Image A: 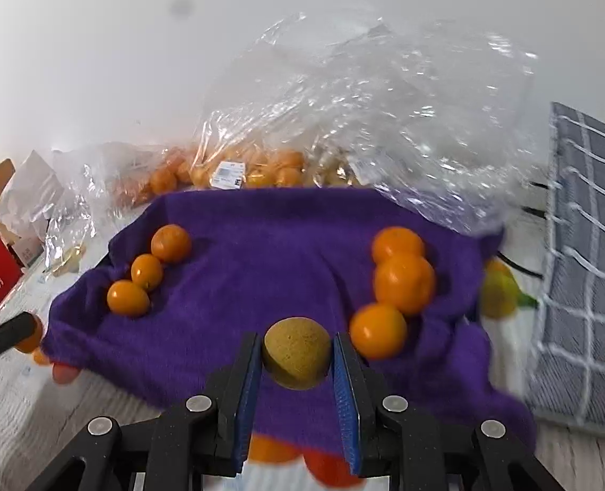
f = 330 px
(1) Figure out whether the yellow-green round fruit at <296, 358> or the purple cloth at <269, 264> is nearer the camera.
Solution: The yellow-green round fruit
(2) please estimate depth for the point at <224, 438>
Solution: 6.7 cm
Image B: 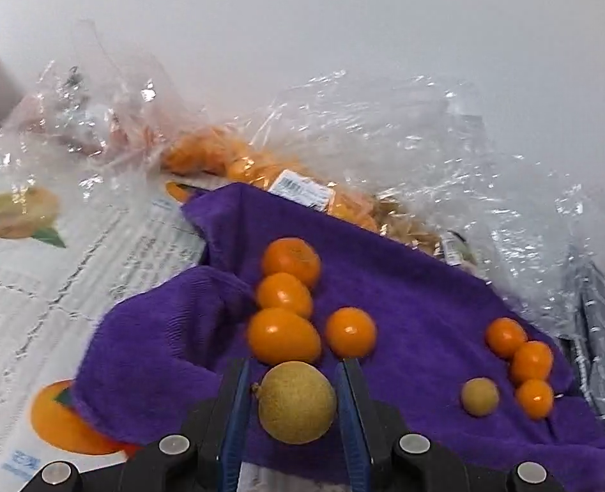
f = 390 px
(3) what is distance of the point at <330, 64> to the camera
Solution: 43.8 cm
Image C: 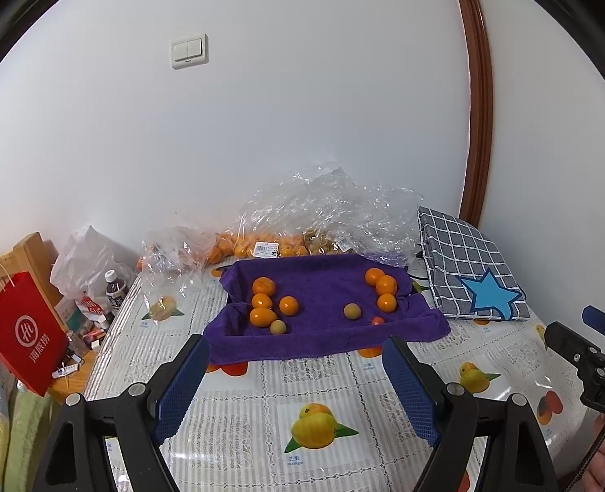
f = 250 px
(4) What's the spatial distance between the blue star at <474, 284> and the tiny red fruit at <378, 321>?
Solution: 26.1 cm
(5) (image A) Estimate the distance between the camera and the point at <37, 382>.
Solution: 21.2 cm
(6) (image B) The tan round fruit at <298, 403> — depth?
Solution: 10.8 cm
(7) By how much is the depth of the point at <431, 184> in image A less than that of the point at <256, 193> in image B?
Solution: 5.5 cm
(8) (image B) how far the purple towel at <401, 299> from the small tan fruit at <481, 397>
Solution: 12.2 cm
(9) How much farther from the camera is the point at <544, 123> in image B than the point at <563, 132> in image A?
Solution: 23.9 cm
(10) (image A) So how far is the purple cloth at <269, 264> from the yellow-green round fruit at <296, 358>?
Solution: 18.0 cm
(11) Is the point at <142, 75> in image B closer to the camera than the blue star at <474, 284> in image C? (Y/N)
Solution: Y
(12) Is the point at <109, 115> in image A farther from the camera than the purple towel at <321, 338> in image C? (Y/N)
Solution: Y
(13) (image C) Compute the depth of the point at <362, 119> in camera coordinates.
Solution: 56.9 cm
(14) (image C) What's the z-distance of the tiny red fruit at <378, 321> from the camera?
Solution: 36.5 cm
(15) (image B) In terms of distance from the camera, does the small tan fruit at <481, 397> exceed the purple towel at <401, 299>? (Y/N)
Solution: N
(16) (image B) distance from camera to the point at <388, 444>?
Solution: 7.6 cm
